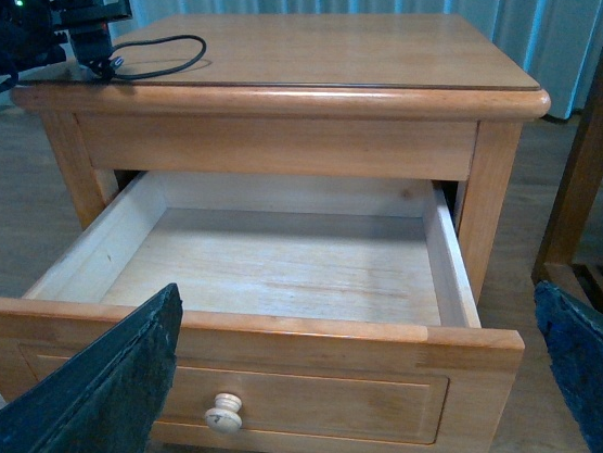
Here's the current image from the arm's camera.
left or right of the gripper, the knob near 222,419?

It's left for the knob near 222,419.

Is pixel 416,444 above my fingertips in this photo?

No.

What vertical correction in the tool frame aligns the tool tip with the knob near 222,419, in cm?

A correction of 19.4 cm down.

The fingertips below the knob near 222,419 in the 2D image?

No.

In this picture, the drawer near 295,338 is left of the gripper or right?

My answer: left.

